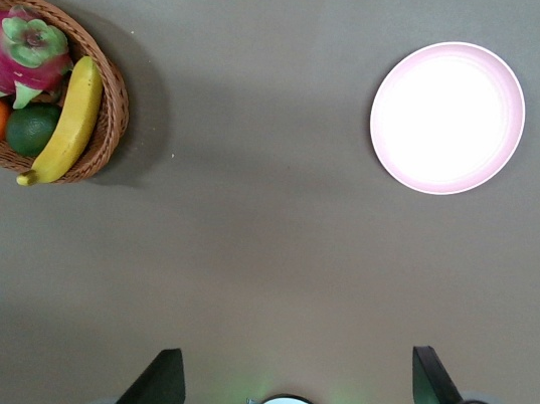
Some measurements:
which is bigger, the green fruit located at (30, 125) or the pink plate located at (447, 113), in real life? The pink plate
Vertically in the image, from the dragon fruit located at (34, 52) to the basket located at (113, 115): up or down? Down
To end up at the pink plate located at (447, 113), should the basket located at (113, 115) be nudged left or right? Right
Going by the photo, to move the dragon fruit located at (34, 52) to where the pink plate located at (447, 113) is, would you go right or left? Right
